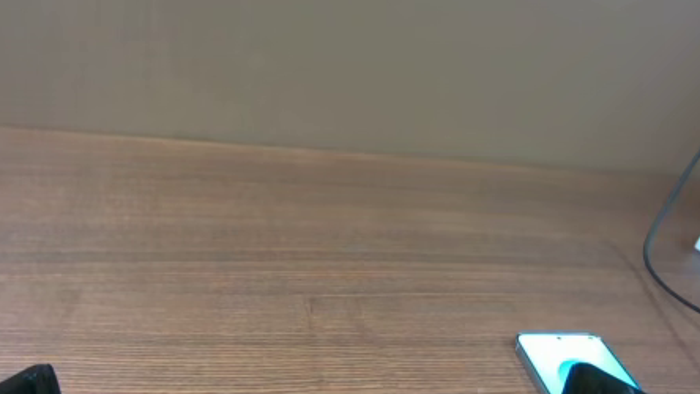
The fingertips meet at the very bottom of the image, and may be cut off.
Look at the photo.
[request] left or right of the gripper, the phone near 554,355?
[reply] right
[request] how far ahead along the gripper direction is the phone near 554,355
[reply] 207 mm
